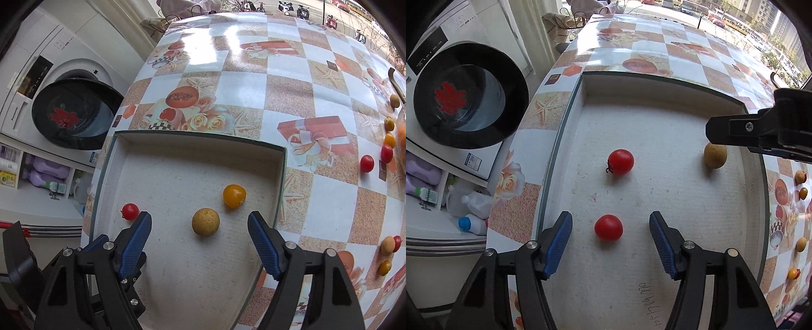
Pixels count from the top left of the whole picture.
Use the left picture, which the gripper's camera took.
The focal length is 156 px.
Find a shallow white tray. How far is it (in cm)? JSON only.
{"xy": [192, 138], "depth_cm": 15.5}
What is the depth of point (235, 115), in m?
0.17
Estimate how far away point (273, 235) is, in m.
0.08
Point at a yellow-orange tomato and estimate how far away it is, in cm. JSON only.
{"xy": [234, 195], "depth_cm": 13.4}
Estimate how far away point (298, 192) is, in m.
0.13
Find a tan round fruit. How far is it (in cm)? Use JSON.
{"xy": [205, 221], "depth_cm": 13.2}
